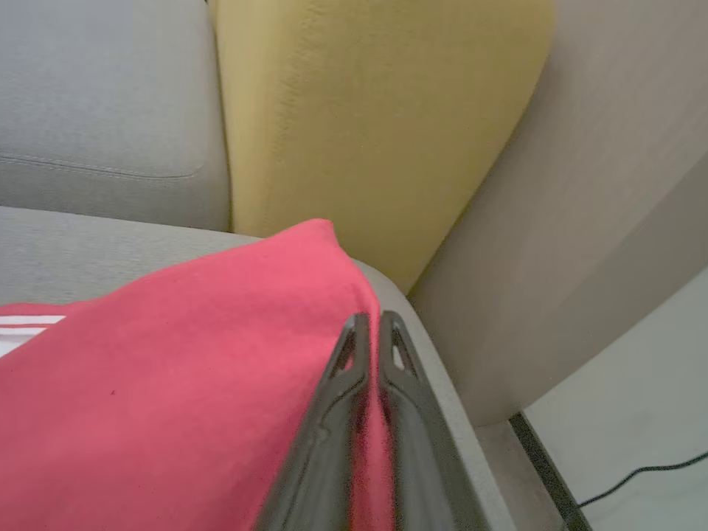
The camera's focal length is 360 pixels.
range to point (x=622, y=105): 38cm
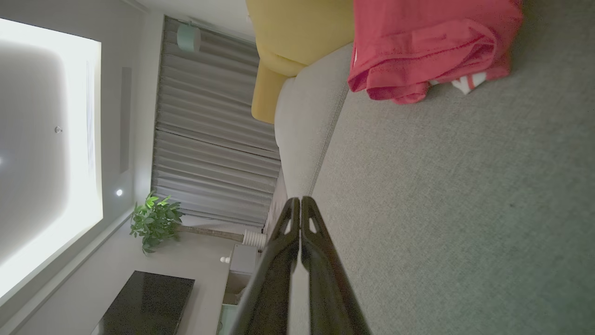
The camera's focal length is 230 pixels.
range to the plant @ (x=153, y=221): 309cm
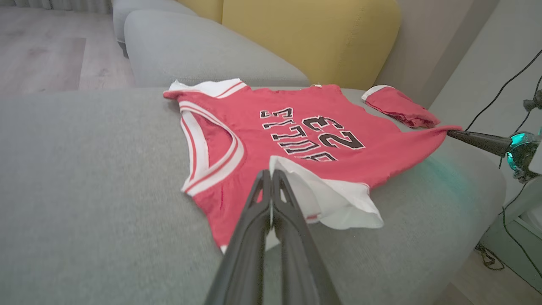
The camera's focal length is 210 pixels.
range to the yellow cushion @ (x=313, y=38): 82cm
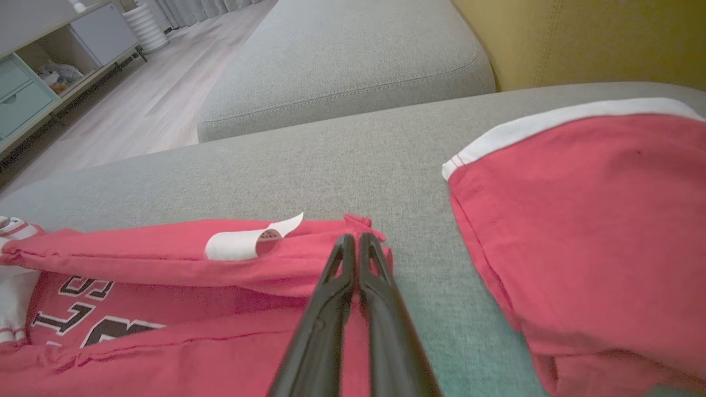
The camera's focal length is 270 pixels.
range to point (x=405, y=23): 51cm
